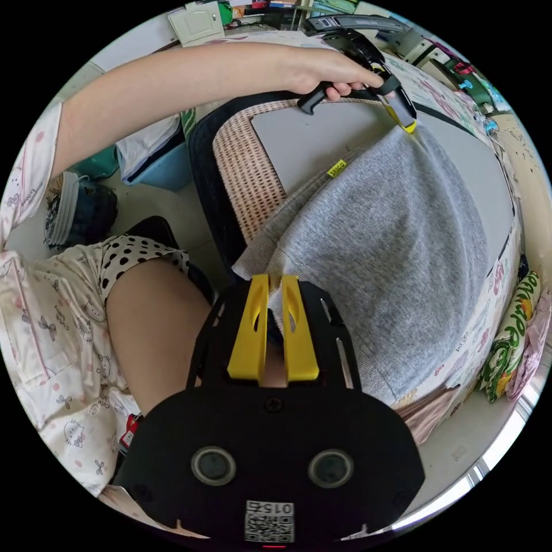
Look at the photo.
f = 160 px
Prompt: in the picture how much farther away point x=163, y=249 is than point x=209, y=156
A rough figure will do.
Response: 23 centimetres

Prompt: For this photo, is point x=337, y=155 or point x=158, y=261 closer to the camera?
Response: Point x=337, y=155

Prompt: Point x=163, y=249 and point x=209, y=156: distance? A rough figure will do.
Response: 40 centimetres

